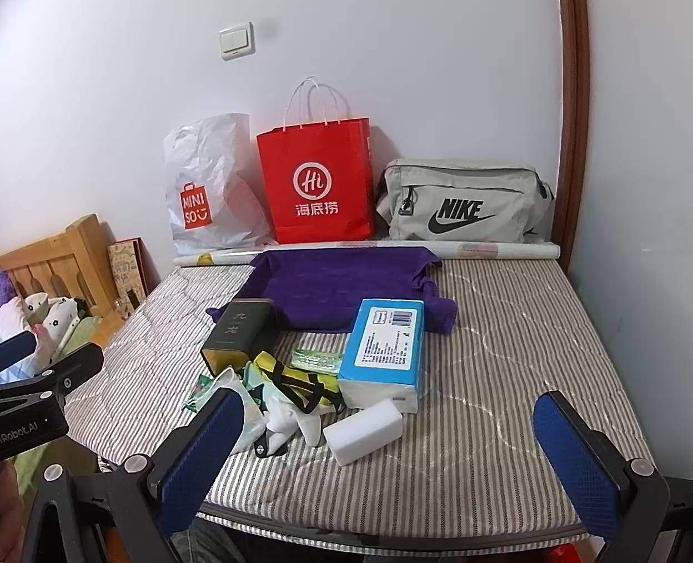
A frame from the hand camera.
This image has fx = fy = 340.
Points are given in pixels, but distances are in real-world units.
What is the Euclidean distance between the point at 421,208 and the point at 268,535? Answer: I get 64.0 centimetres.
Estimate how far from the lens the point at 144,276 is. Answer: That's 104.3 centimetres.
Compute the depth of the point at 602,397 in camera coordinates. Answer: The camera is 34.3 centimetres from the point at 602,397.
How far does the camera sit from the point at 421,208? Answer: Roughly 69.2 centimetres from the viewpoint.
Tell me the distance between the camera and the point at 519,386. Answer: Close to 39.0 centimetres.
